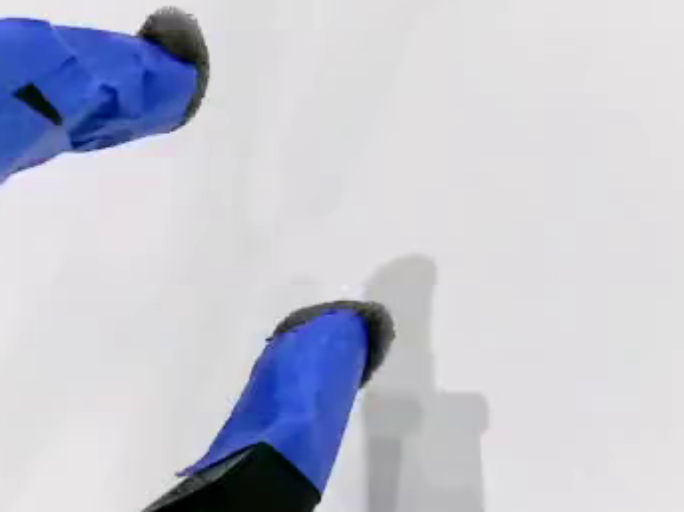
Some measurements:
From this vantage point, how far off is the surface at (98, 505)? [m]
0.250 metres

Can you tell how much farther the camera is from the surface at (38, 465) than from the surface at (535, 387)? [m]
0.137 metres

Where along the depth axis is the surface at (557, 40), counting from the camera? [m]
0.162 metres

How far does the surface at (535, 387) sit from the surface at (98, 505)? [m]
0.146 metres

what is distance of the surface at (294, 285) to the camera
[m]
0.207 metres

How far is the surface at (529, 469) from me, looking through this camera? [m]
0.147 metres

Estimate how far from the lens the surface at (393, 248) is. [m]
0.184 metres

